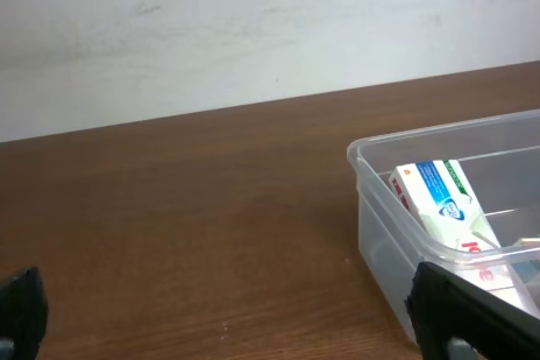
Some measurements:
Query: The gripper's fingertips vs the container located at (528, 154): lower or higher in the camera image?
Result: Lower.
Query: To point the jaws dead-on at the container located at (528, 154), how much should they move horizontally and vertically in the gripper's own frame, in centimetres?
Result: Right by 25.3 centimetres, then down by 7.0 centimetres.
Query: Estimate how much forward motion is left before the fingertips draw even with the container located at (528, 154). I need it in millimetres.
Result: 214 millimetres.
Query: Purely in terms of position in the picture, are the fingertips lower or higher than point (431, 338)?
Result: Higher.
